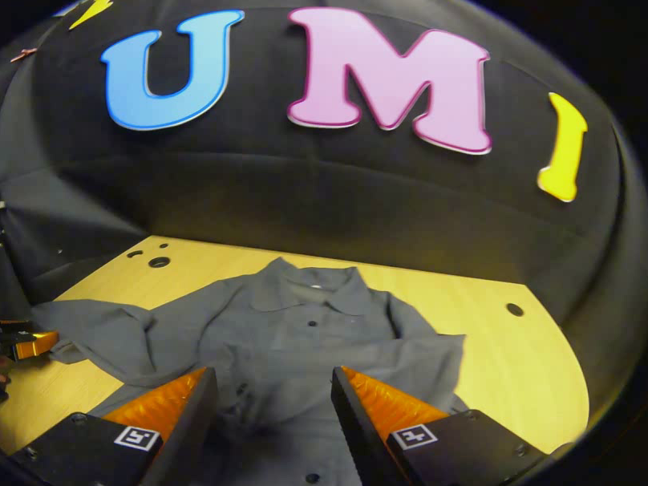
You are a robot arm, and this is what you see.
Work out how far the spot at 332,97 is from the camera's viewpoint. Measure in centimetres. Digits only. 36.2
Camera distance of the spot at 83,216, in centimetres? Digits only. 44.6
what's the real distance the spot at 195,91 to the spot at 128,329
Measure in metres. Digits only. 0.467
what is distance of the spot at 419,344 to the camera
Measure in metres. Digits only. 0.335
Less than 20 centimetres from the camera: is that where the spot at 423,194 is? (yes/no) no
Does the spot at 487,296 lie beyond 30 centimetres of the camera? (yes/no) yes
